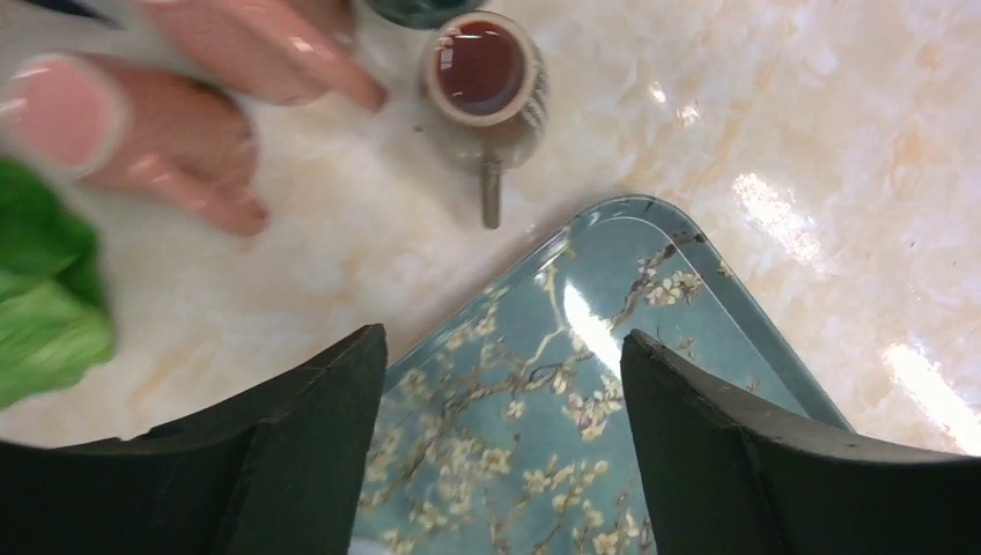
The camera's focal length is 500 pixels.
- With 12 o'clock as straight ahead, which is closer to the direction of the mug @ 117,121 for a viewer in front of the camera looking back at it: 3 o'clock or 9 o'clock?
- 3 o'clock
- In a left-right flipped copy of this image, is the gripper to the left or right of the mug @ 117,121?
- left
